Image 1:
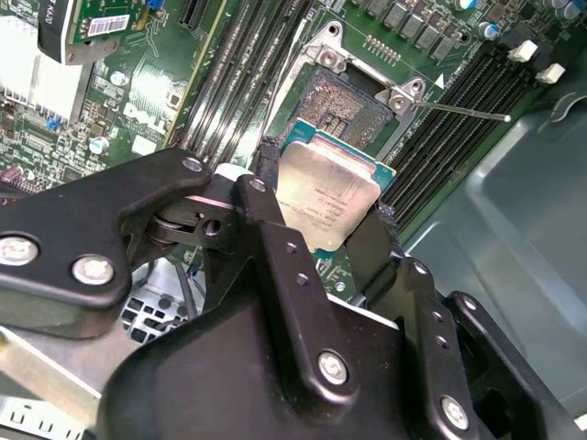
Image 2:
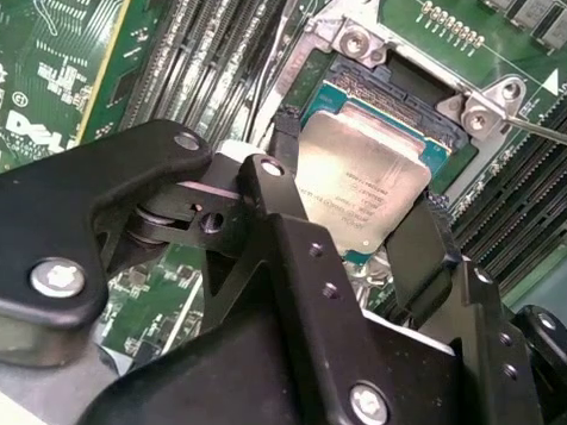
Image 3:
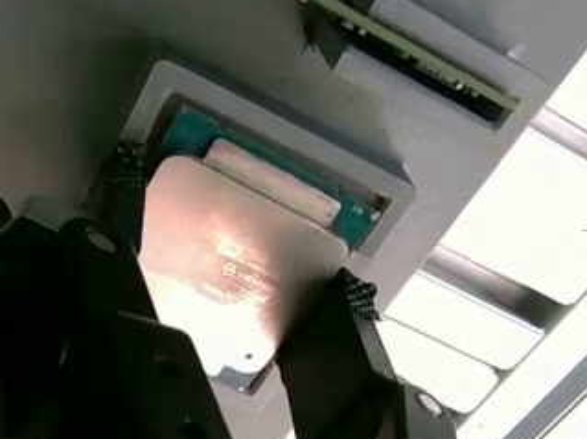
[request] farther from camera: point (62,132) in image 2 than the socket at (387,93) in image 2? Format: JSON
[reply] {"answer": true}
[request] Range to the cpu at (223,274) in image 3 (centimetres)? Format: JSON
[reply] {"answer_cm": 14.6}
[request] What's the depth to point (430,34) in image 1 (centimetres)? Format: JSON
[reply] {"answer_cm": 18.4}
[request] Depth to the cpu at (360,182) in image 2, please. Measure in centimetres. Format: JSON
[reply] {"answer_cm": 14.5}
